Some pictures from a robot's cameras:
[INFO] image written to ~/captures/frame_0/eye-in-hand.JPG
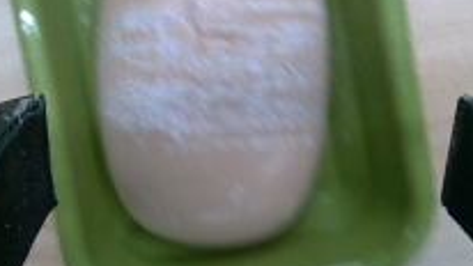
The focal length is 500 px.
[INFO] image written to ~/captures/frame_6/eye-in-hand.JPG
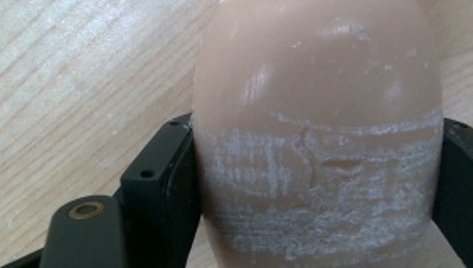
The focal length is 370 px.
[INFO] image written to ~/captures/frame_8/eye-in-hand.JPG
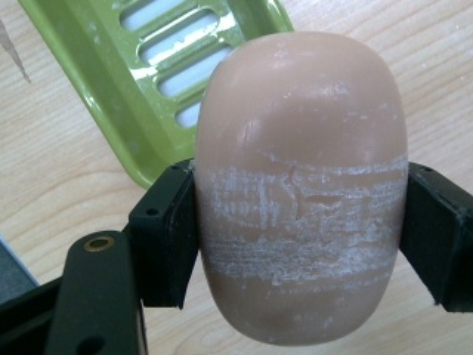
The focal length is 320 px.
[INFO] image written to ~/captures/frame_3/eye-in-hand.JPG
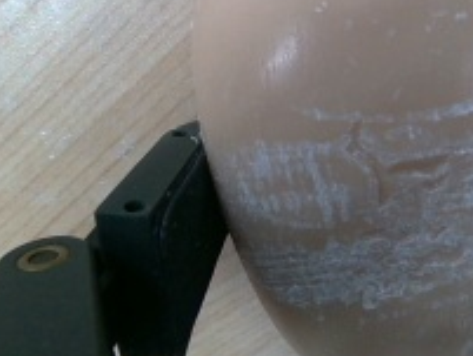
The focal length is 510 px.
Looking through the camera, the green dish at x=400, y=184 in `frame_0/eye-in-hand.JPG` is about 13.0 cm away.
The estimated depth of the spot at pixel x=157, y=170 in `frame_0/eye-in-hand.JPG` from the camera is 12.0 cm.
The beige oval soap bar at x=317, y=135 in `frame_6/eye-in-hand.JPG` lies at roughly 6.6 cm from the camera.
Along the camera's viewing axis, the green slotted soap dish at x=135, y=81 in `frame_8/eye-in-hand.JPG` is 16.6 cm out.
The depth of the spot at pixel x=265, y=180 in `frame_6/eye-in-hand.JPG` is 7.0 cm.
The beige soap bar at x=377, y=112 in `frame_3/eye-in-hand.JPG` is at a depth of 6.2 cm.
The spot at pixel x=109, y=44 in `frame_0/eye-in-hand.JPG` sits 11.8 cm from the camera.
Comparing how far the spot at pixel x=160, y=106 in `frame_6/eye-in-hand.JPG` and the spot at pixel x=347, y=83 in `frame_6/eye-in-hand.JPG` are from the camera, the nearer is the spot at pixel x=347, y=83 in `frame_6/eye-in-hand.JPG`.
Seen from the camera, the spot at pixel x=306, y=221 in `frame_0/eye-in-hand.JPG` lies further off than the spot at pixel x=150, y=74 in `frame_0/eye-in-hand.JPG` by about 2.8 cm.
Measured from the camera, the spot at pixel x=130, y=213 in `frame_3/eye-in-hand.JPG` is 6.9 cm away.
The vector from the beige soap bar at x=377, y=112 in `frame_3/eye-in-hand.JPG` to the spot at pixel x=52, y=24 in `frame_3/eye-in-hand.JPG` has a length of 6.6 cm.
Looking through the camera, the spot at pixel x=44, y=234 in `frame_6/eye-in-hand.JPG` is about 12.1 cm away.
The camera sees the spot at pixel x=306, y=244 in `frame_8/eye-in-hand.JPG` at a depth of 7.0 cm.
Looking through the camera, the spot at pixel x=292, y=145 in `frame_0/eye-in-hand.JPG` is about 12.0 cm away.
